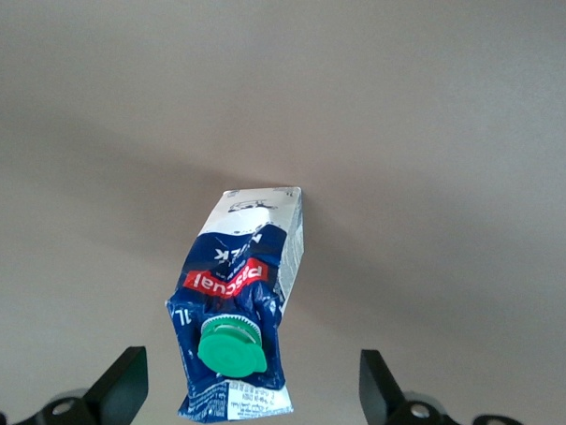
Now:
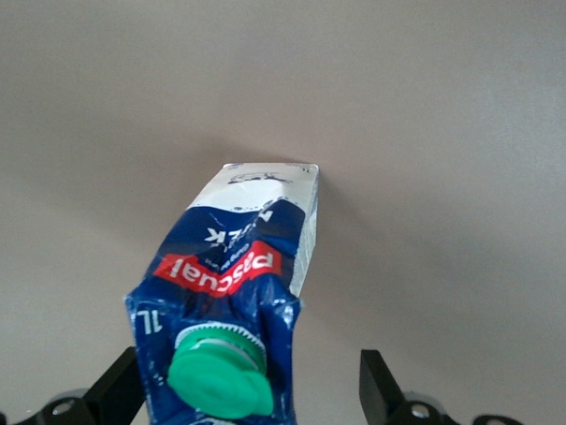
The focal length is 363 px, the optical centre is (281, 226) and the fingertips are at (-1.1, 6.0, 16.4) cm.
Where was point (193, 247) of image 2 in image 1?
[206, 264]
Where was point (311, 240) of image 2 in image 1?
[298, 248]
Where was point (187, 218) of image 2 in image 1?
[200, 242]
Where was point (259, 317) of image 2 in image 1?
[254, 309]
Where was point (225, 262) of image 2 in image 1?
[230, 274]
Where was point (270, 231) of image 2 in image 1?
[260, 250]
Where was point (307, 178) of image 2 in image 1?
[290, 202]
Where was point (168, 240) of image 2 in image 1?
[188, 260]
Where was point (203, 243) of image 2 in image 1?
[213, 261]
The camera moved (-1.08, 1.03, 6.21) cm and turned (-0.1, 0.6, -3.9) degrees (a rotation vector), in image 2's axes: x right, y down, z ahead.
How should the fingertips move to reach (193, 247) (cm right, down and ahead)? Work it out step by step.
In image 1: (206, 264)
Lens distortion: small
Corrected for the turn = (206, 264) rotated by (0.1, -0.6, 3.9) degrees = (200, 258)
Parallax in y = 258 - 247 = 11 px
Pixels from centre = 258 - 226 = 32 px
Depth = (focal length * move down - pixels from centre * move ahead) / parallax = (363 * 1.03 - 32 * 6.21) / 11 = (373.89 - 198.72) / 11 = 175.17 / 11 = 15.9 cm
Right of the camera = (x - centre x) * depth / focal length = (193 - 281) * 15.9 / 363 = -3.9 cm
Down from the camera = (y - centre y) * depth / focal length = (247 - 226) * 15.9 / 363 = 0.9 cm
From the fingertips = (right, down, depth) - fingertips = (-3.9, 0.9, 15.9) - (-1.1, 6.0, 16.4) = (-2.8, -5.1, -0.5) cm
Between the fingers? no
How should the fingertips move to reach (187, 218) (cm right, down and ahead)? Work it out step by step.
In image 1: (200, 242)
Lens distortion: small
Corrected for the turn = (200, 242) rotated by (0.1, -0.6, 3.9) degrees = (195, 236)
Parallax in y = 236 - 218 = 18 px
Pixels from centre = 236 - 226 = 10 px
Depth = (focal length * move down - pixels from centre * move ahead) / parallax = (363 * 1.03 - 10 * 6.21) / 18 = (373.89 - 62.1) / 18 = 311.79 / 18 = 17.3 cm
Right of the camera = (x - centre x) * depth / focal length = (187 - 281) * 17.3 / 363 = -4.5 cm
Down from the camera = (y - centre y) * depth / focal length = (218 - 226) * 17.3 / 363 = -0.4 cm
From the fingertips = (right, down, depth) - fingertips = (-4.5, -0.4, 17.3) - (-1.1, 6.0, 16.4) = (-3.4, -6.4, 0.9) cm
Between the fingers? no
